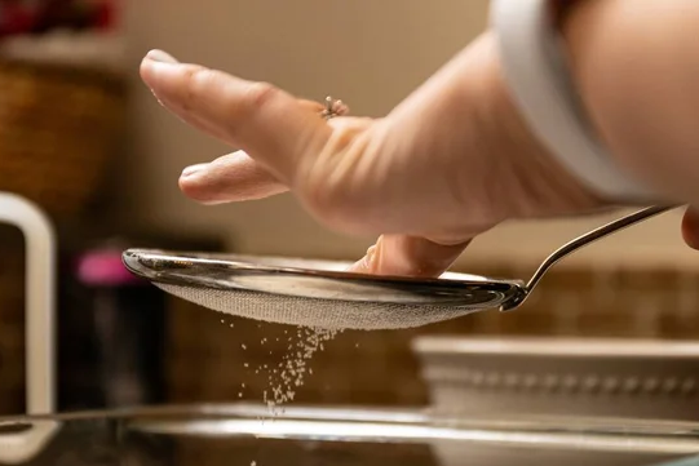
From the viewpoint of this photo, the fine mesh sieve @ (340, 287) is 61 cm away.
